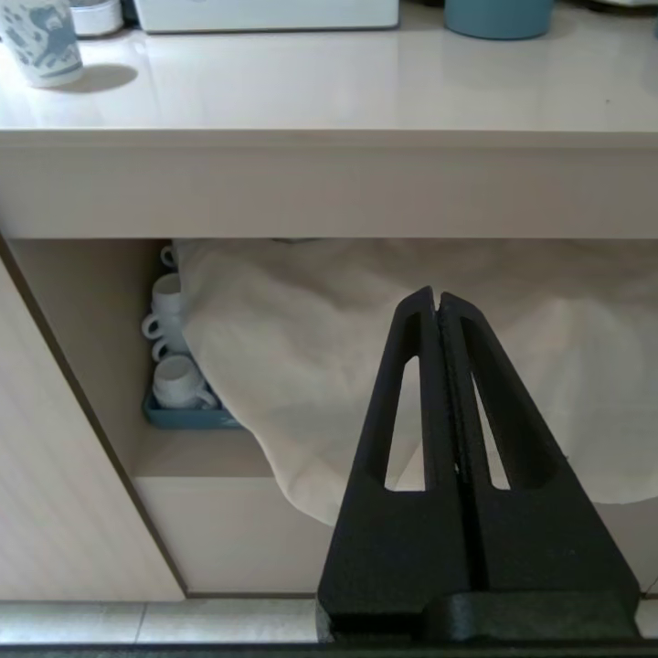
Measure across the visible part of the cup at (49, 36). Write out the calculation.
Physical size ≈ 5.5 cm
Endpoints: (7, 45), (74, 31)
Apparent size = √((74 − 7)² + (45 − 31)²) = 68 px
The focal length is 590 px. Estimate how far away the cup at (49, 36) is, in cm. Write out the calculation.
Depth = focal length × physical size ÷ apparent size = 590 × 5.5 ÷ 68 = 47.7 cm
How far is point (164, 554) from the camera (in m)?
0.920
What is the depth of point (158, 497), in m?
0.829
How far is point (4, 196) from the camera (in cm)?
50.8
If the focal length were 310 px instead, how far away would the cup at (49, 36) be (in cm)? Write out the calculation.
Depth = focal length × physical size ÷ apparent size = 310 × 5.5 ÷ 68 = 25.1 cm
